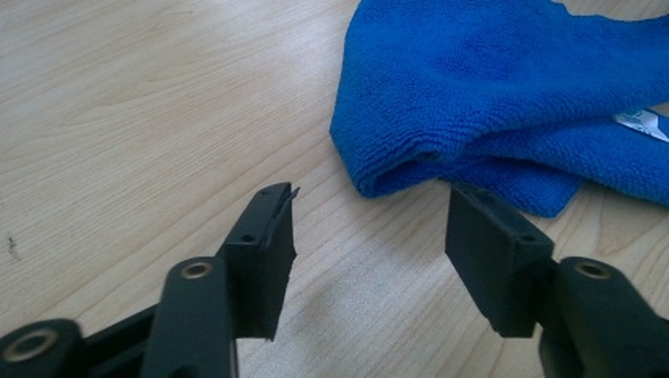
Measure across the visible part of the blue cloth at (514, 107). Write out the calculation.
Physical span ~ 13.8 cm
Edge pixels: (336, 107), (644, 107)
Apparent span = 644 - 336 = 308 px
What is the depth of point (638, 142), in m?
0.144
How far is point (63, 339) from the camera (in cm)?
5.1
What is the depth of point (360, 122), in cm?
14.3
